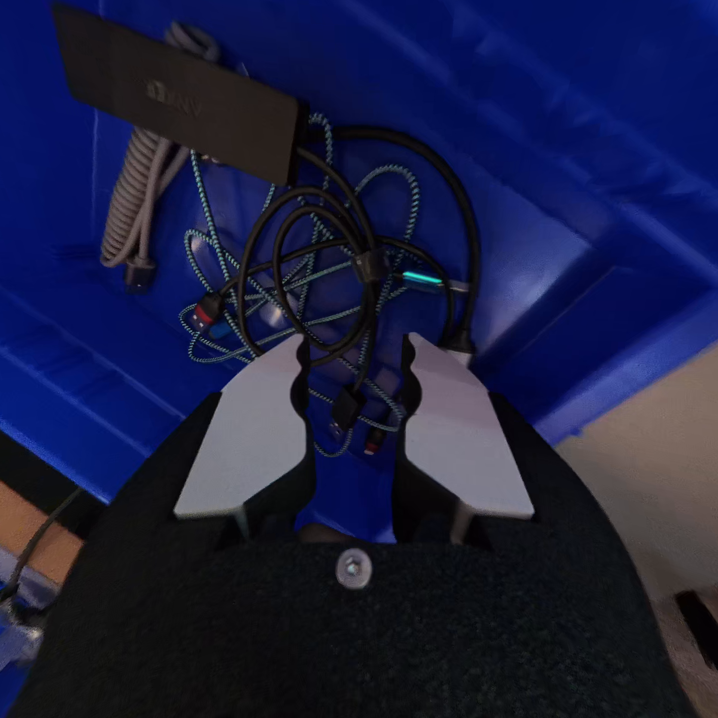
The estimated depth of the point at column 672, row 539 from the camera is 0.17 meters.
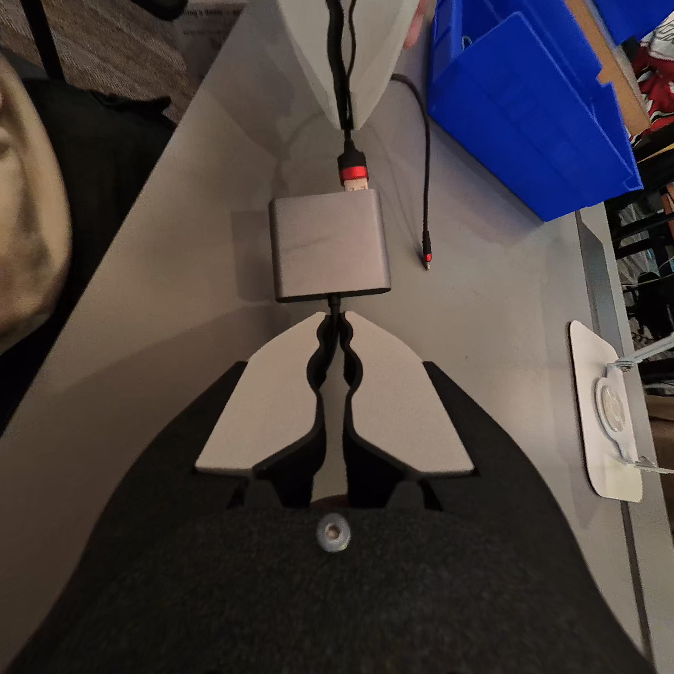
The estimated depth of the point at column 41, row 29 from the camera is 0.50 meters.
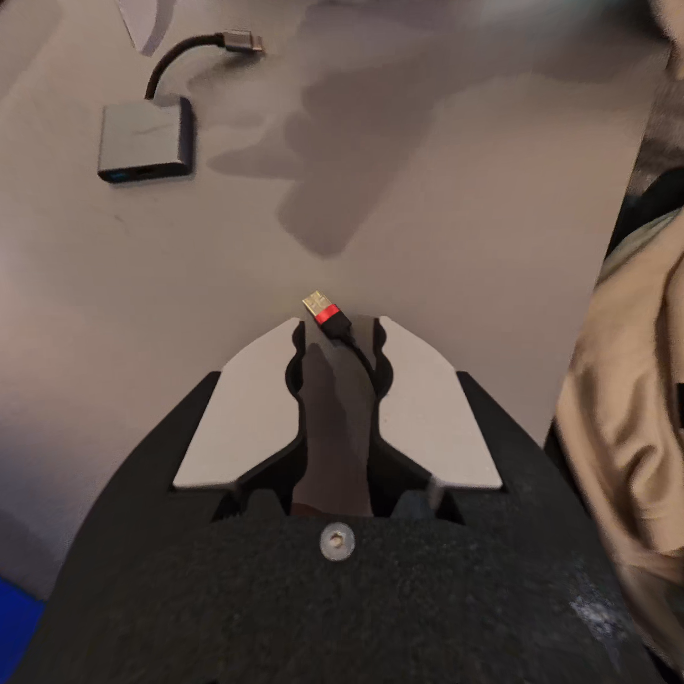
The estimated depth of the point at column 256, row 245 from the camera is 0.17 meters.
